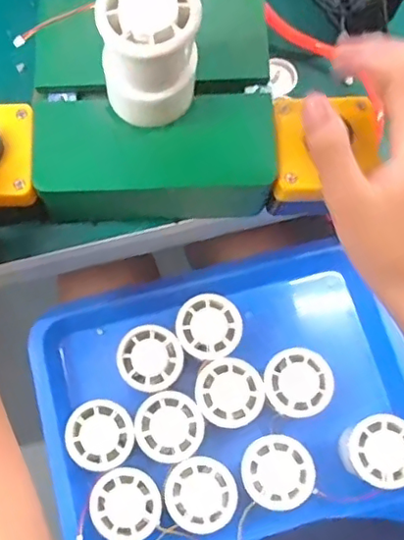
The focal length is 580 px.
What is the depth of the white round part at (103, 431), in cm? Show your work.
Edges: (99, 399), (99, 472)
True size ≈ 6.4 cm
Apparent size = 472 − 399 = 73 px
Distance = focal length × true size ÷ apparent size = 580 × 6.4 ÷ 73 = 50.8 cm
